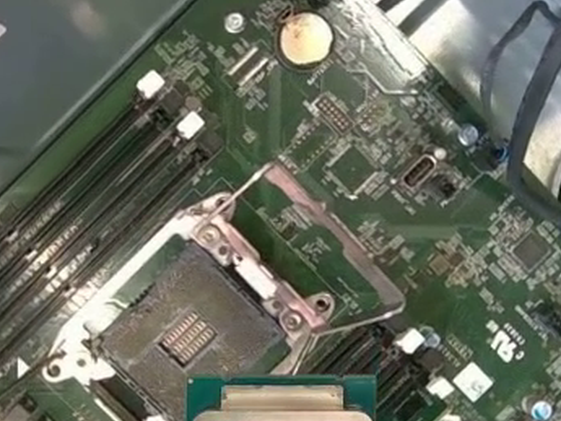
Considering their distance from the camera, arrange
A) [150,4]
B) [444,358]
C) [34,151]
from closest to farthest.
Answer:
[150,4] < [34,151] < [444,358]

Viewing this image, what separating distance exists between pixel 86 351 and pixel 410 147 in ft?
0.500

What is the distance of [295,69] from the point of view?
0.835ft

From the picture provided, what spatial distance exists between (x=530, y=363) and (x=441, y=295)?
4.8 cm

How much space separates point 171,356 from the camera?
25.3 cm

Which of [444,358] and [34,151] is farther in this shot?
[444,358]

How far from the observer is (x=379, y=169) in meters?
0.260

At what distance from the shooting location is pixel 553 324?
10.32 inches

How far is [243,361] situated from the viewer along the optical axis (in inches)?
10.02

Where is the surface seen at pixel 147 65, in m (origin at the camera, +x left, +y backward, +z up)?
(0.052, -0.250, 0.057)

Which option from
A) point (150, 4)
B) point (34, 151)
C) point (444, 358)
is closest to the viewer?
point (150, 4)

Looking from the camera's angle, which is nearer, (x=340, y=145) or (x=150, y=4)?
(x=150, y=4)

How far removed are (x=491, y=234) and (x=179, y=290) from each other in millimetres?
128

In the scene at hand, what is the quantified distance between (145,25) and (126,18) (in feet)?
0.075

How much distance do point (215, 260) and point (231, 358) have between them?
0.130 feet

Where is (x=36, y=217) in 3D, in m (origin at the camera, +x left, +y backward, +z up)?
(0.095, -0.246, -0.003)

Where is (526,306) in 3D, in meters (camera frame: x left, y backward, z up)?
(-0.100, -0.268, -0.039)

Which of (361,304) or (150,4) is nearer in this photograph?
(150,4)

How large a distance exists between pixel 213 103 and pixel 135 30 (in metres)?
0.042

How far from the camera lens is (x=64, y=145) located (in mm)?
249

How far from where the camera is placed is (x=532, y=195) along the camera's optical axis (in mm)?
252

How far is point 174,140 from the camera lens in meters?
0.244

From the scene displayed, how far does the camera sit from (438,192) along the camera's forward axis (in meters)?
0.262
